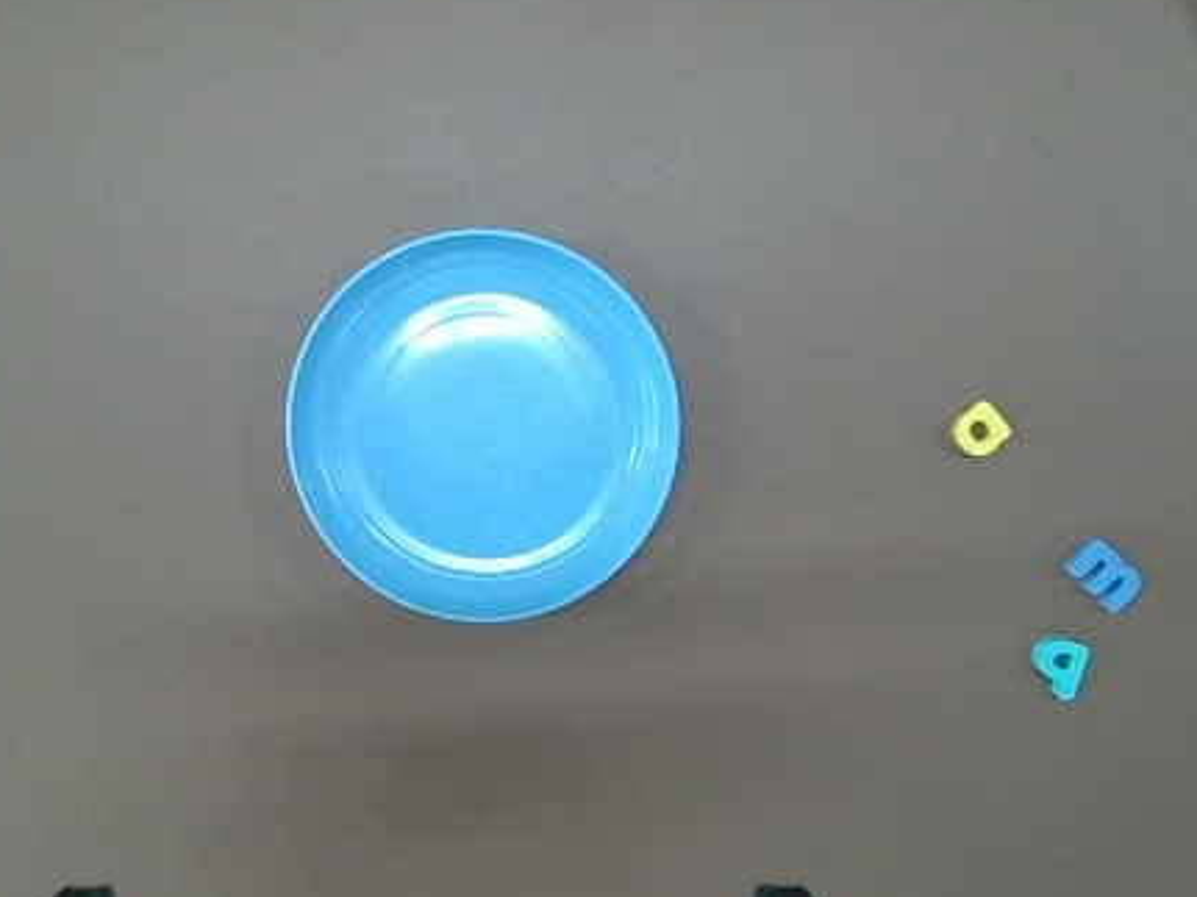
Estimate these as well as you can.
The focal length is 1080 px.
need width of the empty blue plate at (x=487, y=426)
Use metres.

About 0.200 metres

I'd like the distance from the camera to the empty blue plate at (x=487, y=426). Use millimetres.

About 559 millimetres

